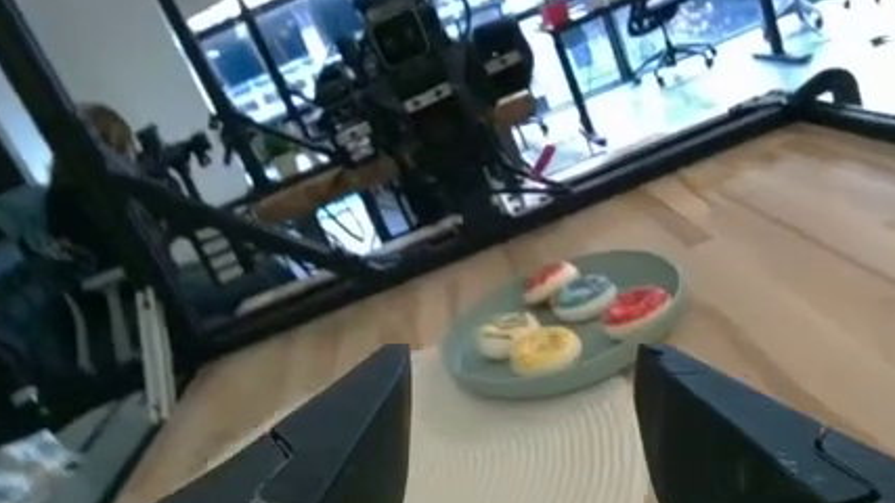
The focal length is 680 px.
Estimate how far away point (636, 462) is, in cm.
35.7
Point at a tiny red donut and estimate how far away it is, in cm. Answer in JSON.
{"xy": [640, 300], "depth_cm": 46.1}
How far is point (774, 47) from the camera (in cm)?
413.1
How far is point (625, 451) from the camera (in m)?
0.37
